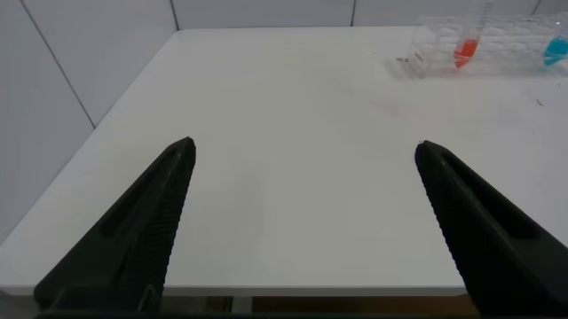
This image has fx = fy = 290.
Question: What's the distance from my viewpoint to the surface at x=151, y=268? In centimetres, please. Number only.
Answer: 7.5

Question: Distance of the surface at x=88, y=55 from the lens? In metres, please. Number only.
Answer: 0.376

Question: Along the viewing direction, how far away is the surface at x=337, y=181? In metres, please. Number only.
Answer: 0.311

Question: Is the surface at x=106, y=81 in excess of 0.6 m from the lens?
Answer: no

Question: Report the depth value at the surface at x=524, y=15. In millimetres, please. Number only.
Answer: 642

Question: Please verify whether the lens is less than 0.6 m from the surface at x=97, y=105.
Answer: yes

